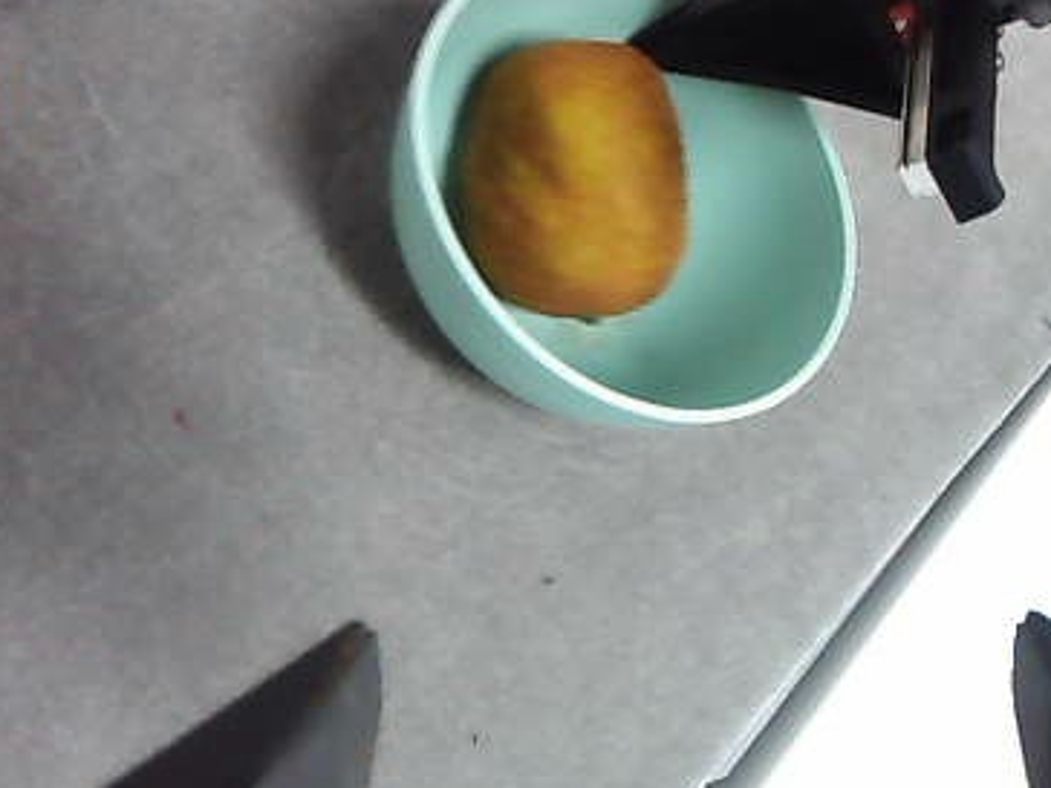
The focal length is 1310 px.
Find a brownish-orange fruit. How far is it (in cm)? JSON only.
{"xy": [573, 151], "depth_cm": 30.8}
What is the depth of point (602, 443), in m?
0.340
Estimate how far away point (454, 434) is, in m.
0.320
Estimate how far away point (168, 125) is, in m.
0.309
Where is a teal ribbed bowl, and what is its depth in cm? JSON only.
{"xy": [746, 324], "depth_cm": 33.4}
